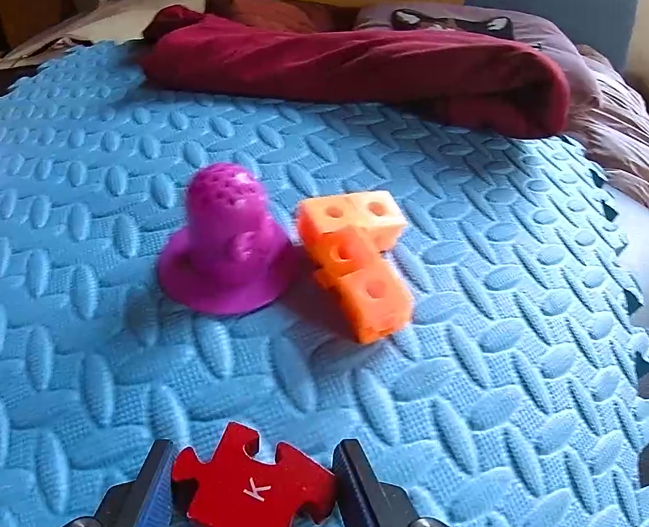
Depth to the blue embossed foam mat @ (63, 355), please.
roughly 13.2 centimetres
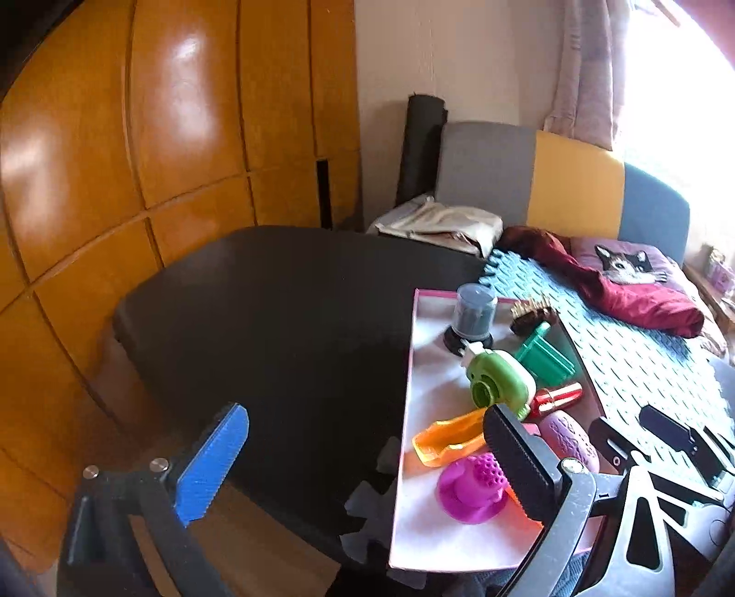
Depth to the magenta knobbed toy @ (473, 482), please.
roughly 15.7 centimetres
